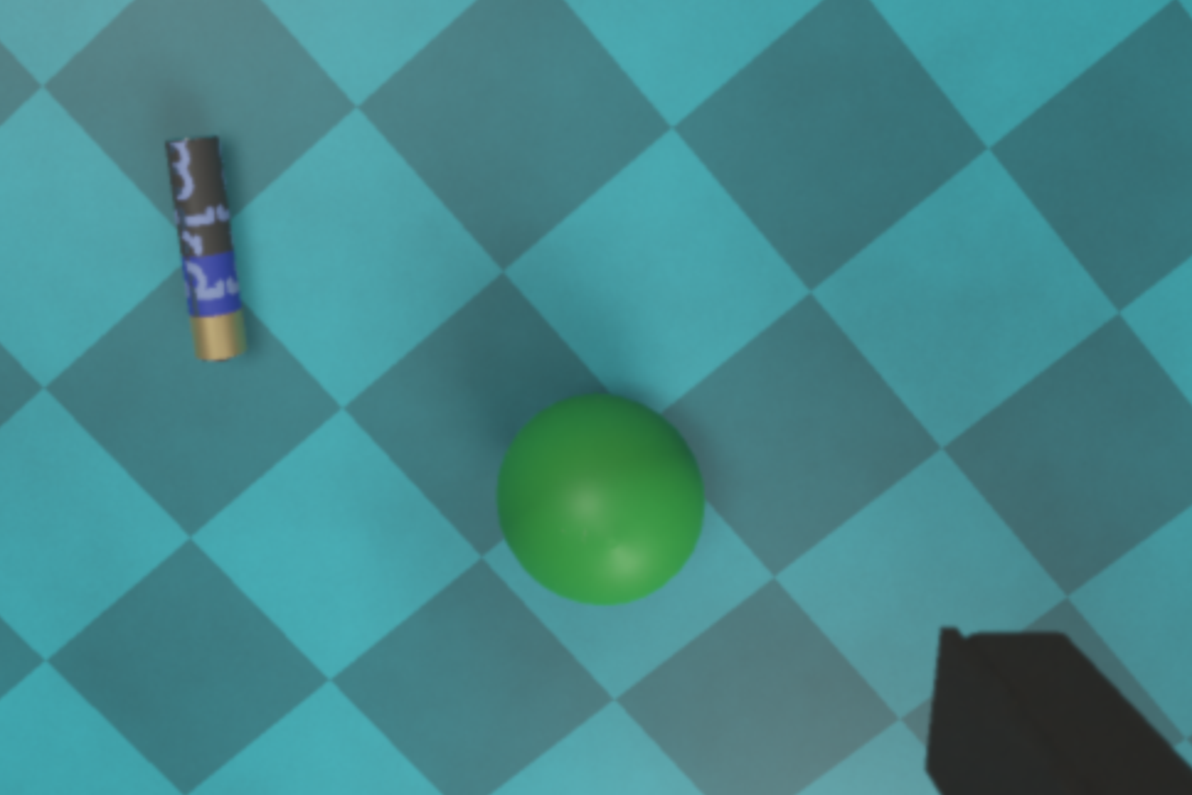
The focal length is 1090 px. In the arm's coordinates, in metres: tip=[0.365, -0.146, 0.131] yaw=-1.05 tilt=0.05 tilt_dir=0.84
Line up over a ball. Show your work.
Ball: pixel (599, 498)
Where the gripper would land: (466, 349)
Error right in the image ≈ 0.023 m
Error up in the image ≈ -0.016 m
Image right, in the arm's axes = (cos(yaw), sin(yaw)) = (cos(-1.05), sin(-1.05)) = (0.498, -0.867)
Image up, in the arm's axes = (-sin(yaw), cos(yaw)) = (0.867, 0.498)
Move = error right × image right + error up × image up = 0.023 × (0.498, -0.867) + (-0.016) × (0.867, 0.498) = (-0.002, -0.028) m
New position = tip + move = (0.365, -0.146) + (-0.002, -0.028) = (0.363, -0.174) m
Length of the move = √((-0.002)² + (-0.028)²) = 0.028 m
Lined up to begin with (within 0.02 m)? 0.028 ≥ 0.02, so no
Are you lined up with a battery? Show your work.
Battery: pixel (205, 247)
Where the gripper would land: (466, 349)
Error right in the image ≈ -0.051 m
Error up in the image ≈ 0.024 m
Image right, in the arm's axes = (cos(yaw), sin(yaw)) = (cos(-1.05), sin(-1.05)) = (0.498, -0.867)
Image up, in the arm's axes = (-sin(yaw), cos(yaw)) = (0.867, 0.498)
Move = error right × image right + error up × image up = -0.051 × (0.498, -0.867) + 0.024 × (0.867, 0.498) = (-0.005, 0.056) m
New position = tip + move = (0.365, -0.146) + (-0.005, 0.056) = (0.360, -0.090) m
Length of the move = √((-0.005)² + 0.056²) = 0.056 m
Lined up (within 0.02 m)? 0.056 ≥ 0.02, so no
